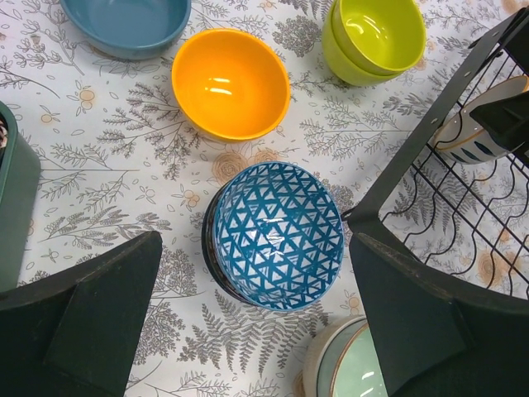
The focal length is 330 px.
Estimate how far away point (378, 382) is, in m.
0.263
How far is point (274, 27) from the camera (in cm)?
39.1
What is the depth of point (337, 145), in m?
0.387
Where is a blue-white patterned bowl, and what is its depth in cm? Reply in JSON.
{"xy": [278, 233], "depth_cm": 30.3}
